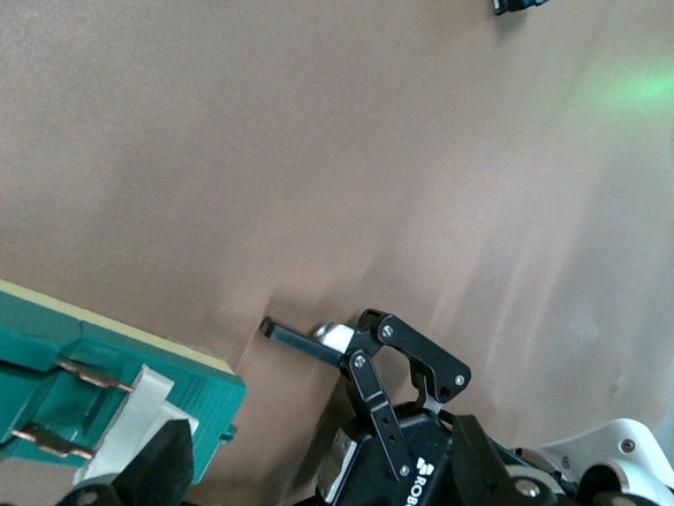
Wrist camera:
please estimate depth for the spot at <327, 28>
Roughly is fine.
20 cm
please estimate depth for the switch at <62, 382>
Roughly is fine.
14 cm
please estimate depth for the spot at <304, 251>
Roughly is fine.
22 cm
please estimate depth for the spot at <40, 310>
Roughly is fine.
15 cm
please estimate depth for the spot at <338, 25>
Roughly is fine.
21 cm
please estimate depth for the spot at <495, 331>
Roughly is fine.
31 cm
